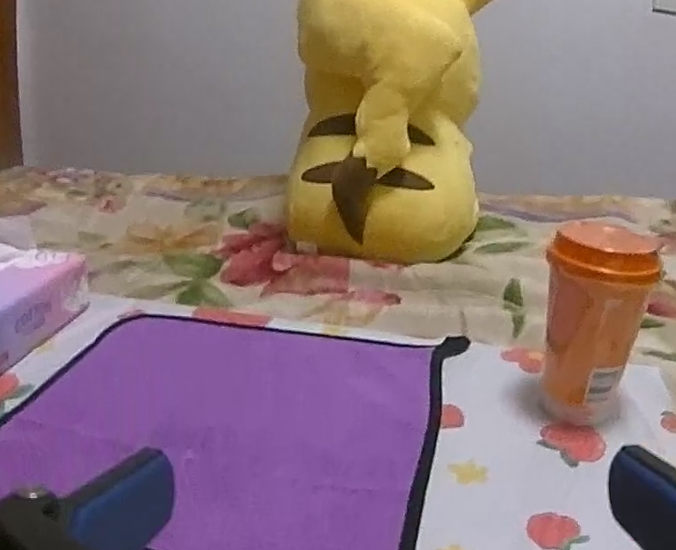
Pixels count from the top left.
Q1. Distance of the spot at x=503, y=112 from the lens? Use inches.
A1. The camera is 66.7 in from the spot at x=503, y=112.

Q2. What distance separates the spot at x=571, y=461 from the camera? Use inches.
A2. Roughly 16.0 in.

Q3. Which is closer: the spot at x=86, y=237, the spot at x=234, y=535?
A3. The spot at x=234, y=535 is closer to the camera.

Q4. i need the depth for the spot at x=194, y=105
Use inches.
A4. It's roughly 73.5 in from the lens.

